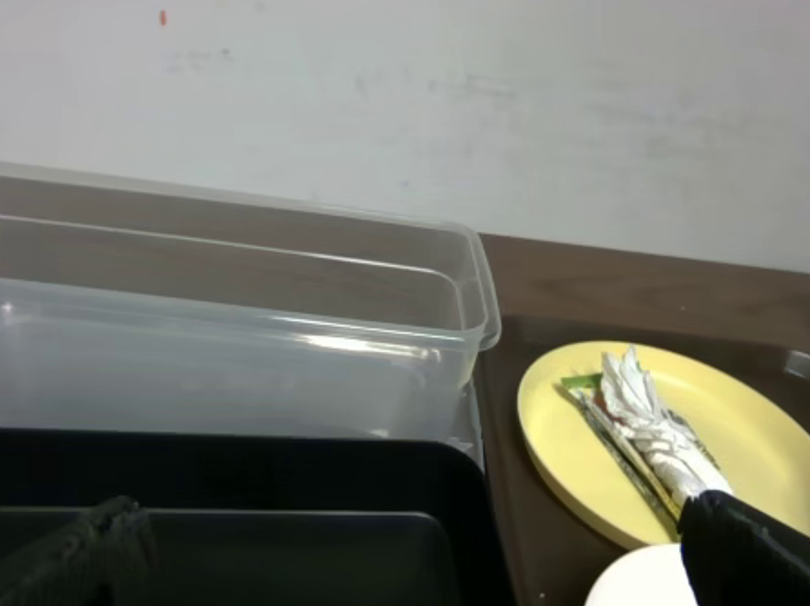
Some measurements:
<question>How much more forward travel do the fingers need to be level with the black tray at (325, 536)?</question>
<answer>133 mm</answer>
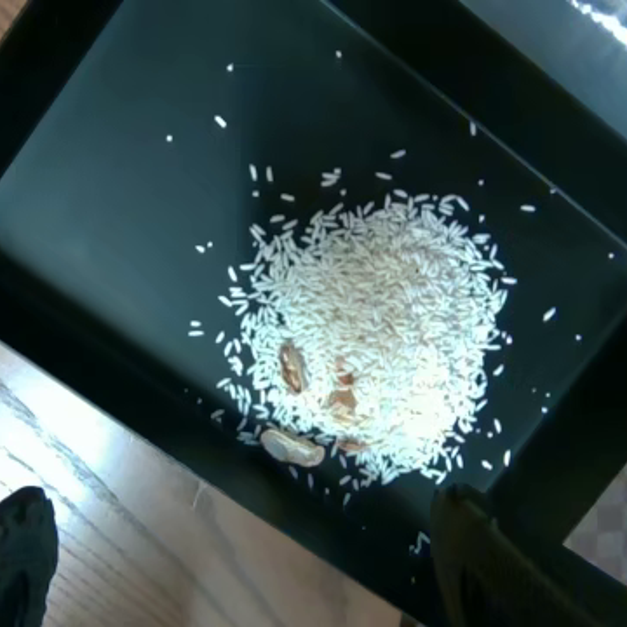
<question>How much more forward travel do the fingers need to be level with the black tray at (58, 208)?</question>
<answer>153 mm</answer>
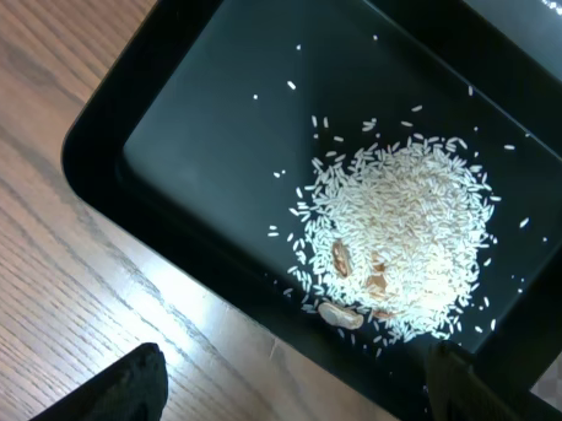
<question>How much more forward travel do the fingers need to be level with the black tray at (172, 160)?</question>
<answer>151 mm</answer>
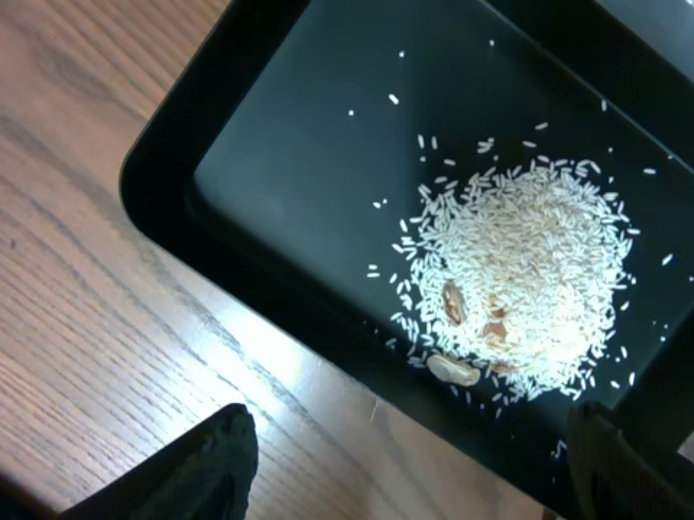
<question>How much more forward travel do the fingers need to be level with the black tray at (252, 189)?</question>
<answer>150 mm</answer>
